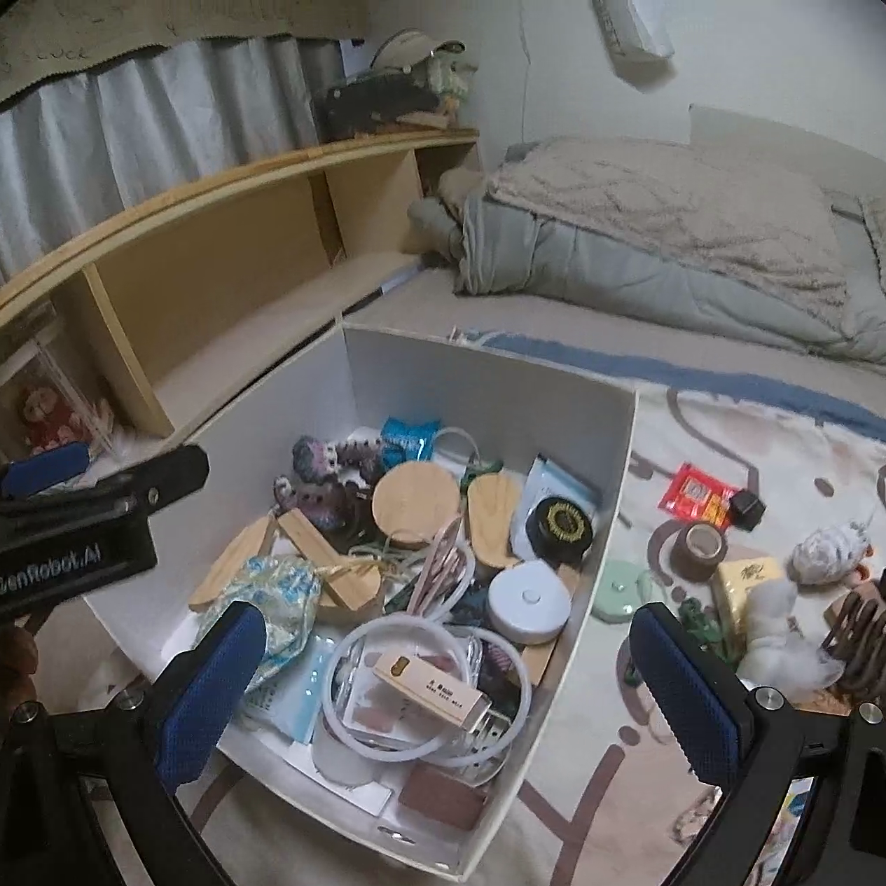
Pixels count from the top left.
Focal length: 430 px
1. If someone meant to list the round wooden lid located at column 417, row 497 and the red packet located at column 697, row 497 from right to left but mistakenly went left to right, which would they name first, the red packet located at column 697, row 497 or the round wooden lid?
The round wooden lid.
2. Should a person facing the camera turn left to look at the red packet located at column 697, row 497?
Yes.
